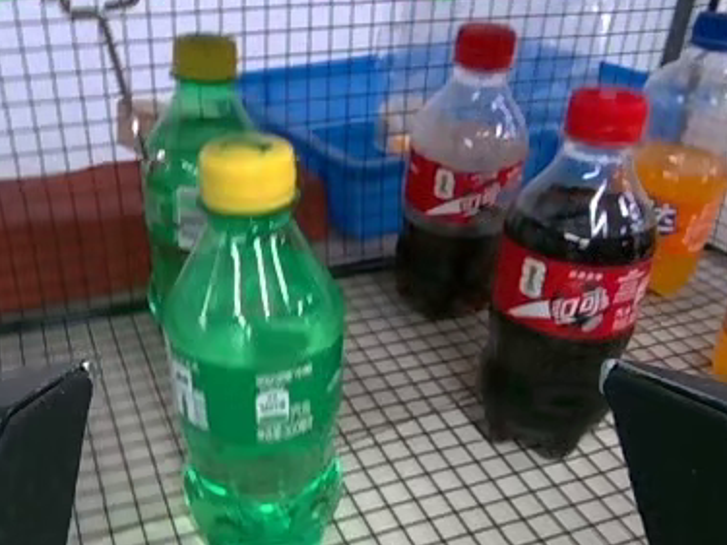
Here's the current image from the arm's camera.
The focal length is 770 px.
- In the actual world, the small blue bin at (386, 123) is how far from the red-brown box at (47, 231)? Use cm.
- Close to 25.6 centimetres.
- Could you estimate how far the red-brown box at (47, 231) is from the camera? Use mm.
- 412 millimetres from the camera.
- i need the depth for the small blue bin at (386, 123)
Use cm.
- 56.3 centimetres from the camera.
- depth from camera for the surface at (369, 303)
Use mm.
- The depth is 454 millimetres.
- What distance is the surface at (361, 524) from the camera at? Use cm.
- It's about 30.6 centimetres away.
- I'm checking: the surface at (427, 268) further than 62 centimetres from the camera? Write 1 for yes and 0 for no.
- 0
